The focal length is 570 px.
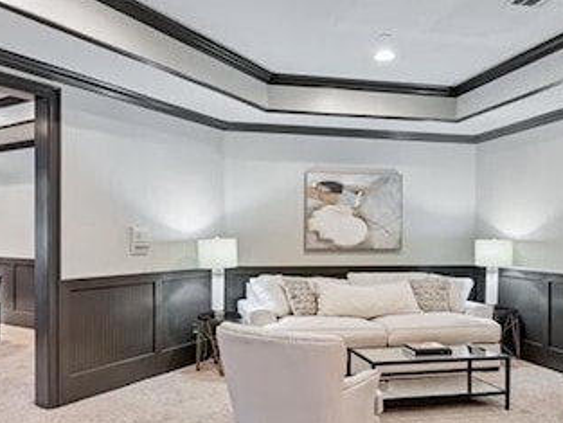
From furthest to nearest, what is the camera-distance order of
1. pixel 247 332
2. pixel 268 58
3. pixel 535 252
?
pixel 535 252
pixel 268 58
pixel 247 332

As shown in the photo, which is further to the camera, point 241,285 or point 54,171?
point 241,285

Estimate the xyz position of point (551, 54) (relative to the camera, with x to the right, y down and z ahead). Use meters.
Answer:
(2.15, -1.24, 4.65)

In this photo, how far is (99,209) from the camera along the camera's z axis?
4.80 metres

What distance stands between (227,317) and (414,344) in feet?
6.70

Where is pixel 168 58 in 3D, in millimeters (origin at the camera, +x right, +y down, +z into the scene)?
(-844, -1126, 4237)

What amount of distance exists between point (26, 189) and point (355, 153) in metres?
4.44

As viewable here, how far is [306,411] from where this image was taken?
2890 mm

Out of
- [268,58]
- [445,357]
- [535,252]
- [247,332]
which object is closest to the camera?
[247,332]

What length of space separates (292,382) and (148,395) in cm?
223

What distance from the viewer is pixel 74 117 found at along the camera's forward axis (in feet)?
15.1

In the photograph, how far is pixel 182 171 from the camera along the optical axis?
5.72 m

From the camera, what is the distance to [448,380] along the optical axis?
4.69 m

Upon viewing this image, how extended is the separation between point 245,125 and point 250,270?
162cm

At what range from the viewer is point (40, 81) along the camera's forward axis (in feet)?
14.2

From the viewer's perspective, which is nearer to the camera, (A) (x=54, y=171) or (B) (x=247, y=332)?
(B) (x=247, y=332)

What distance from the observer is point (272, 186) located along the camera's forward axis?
6.45 meters

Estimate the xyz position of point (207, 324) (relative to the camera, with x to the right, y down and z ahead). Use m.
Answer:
(-0.74, 1.13, 5.57)

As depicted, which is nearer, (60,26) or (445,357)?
(60,26)

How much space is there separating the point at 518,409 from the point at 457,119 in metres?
3.05

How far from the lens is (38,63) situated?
411 cm

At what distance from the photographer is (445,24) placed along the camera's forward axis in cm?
423

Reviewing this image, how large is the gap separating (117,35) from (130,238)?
194 centimetres
